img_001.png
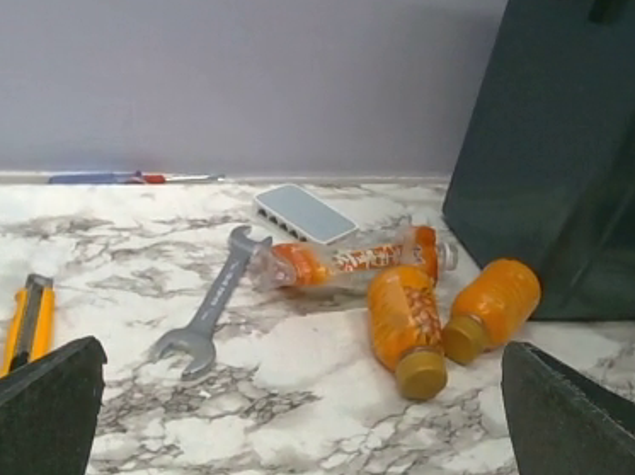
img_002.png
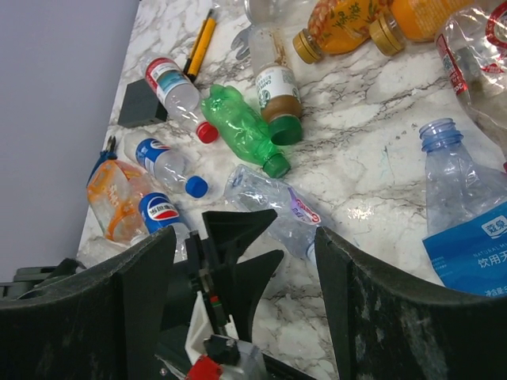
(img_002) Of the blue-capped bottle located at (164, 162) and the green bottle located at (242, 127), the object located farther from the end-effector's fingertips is the blue-capped bottle.
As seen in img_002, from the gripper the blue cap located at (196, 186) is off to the left.
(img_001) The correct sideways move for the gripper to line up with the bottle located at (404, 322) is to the right.
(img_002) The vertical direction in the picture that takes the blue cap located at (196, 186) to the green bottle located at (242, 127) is up.
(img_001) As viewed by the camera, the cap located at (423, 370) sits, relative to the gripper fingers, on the right.
